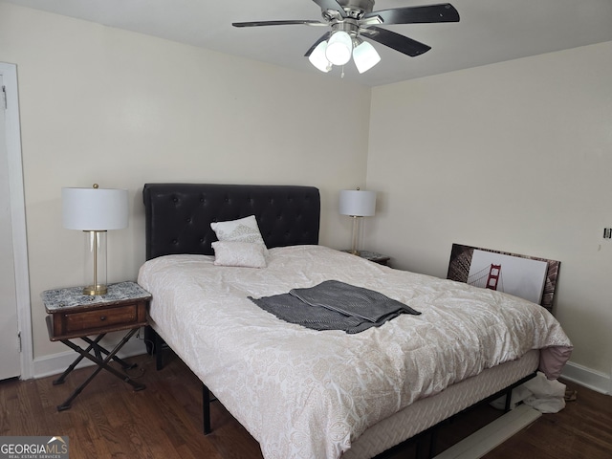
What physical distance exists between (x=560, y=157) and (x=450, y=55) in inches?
47.3

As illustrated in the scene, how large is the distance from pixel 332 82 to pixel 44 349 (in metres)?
3.50

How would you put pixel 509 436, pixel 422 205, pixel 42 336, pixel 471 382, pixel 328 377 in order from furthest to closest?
pixel 422 205
pixel 42 336
pixel 509 436
pixel 471 382
pixel 328 377

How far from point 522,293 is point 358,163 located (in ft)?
7.11

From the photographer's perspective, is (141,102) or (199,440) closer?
(199,440)

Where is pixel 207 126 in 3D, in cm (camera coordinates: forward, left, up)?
(334, 84, 89)

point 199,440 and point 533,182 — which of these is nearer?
point 199,440

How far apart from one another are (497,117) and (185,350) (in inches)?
124

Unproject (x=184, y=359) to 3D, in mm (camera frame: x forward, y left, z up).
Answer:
(2201, 692, -736)

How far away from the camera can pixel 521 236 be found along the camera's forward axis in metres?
3.32

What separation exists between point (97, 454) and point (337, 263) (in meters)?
2.05

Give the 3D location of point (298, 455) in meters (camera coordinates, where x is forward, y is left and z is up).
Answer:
(1.33, 0.02, -0.78)

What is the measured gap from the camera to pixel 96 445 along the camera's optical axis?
2096 millimetres

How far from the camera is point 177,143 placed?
10.5 feet

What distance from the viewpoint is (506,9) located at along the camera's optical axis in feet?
7.59

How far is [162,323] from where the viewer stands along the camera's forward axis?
2.52 meters

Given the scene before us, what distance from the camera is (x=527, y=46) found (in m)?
2.94

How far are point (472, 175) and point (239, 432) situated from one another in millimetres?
2924

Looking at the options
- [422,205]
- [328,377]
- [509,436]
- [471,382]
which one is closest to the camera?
[328,377]

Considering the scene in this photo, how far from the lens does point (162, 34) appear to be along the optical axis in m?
2.95

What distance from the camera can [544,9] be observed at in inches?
90.3

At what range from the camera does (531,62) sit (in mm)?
3178

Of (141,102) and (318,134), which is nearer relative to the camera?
(141,102)
